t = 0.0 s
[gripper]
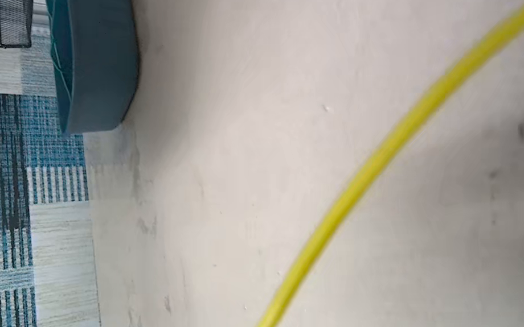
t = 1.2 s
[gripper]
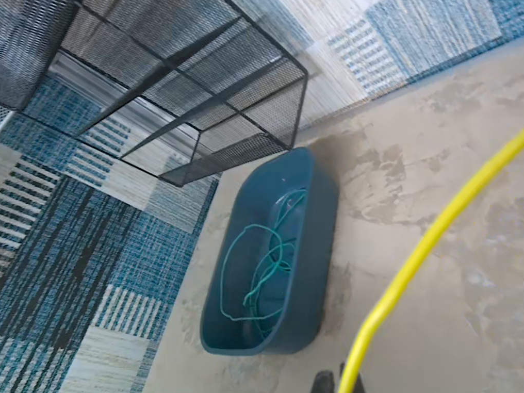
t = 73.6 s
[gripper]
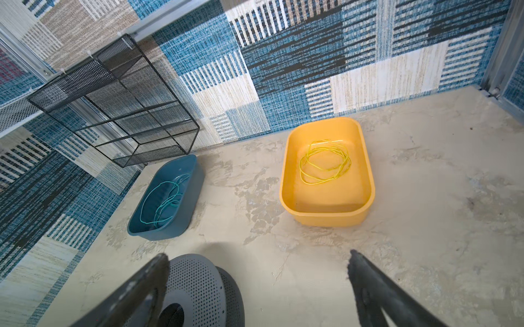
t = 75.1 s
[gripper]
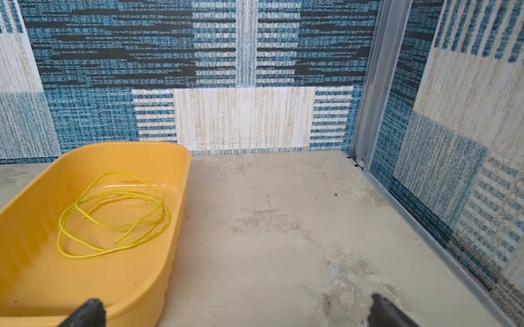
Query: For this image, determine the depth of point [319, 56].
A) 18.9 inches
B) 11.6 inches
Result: A
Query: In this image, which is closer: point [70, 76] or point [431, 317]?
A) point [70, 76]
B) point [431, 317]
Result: B
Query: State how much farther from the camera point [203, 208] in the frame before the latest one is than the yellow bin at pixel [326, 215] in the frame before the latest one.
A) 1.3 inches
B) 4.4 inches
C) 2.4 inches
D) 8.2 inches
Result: D
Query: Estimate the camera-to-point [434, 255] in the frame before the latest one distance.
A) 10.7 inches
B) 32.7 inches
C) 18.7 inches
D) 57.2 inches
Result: A
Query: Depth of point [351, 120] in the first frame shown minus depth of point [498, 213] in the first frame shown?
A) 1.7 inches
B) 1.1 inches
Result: A
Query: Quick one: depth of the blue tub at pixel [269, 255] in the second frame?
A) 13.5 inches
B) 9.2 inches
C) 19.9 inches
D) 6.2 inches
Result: C
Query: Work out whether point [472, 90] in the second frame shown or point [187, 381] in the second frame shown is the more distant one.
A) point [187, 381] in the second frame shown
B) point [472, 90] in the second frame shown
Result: A
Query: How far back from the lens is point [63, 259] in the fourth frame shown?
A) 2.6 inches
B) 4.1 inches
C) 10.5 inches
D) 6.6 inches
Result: C
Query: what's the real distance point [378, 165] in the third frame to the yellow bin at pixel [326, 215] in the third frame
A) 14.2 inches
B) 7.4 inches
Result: B
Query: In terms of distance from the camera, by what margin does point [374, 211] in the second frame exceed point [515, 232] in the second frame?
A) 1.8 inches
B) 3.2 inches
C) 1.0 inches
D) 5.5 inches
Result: D
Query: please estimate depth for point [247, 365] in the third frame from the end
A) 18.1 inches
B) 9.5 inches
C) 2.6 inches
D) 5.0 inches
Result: A
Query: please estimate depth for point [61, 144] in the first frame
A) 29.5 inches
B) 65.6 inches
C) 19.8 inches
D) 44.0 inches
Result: A
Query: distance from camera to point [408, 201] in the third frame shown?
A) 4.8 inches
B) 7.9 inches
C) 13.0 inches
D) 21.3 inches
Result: C
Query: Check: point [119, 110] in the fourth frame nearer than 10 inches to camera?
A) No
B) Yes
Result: A
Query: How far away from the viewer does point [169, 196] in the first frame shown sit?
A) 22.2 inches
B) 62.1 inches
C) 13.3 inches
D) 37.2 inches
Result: C
